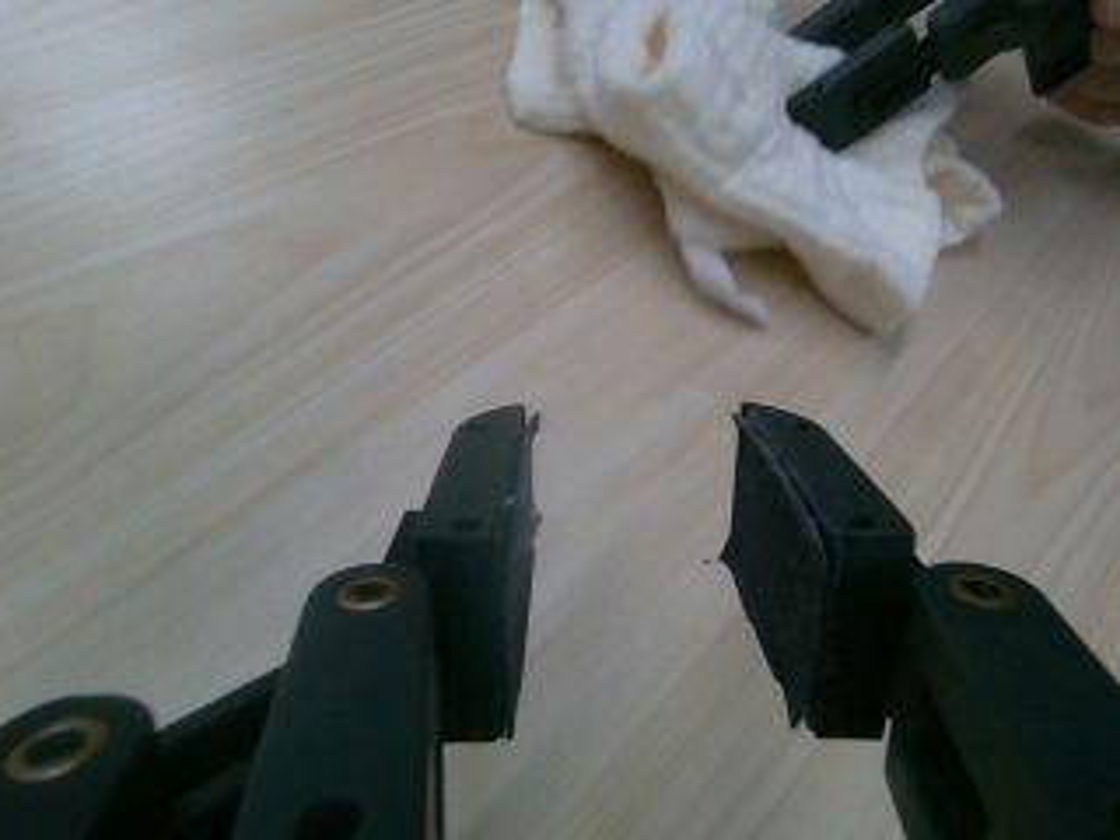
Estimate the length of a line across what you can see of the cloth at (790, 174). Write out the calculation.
Real size ≈ 15.1 cm
Endpoints: (515, 43), (941, 247)
Size in the image = sqrt((941 - 515)^2 + (247 - 43)^2) = 472 px
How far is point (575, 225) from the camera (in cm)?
21.4
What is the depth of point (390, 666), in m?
0.061
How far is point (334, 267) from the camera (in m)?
0.190
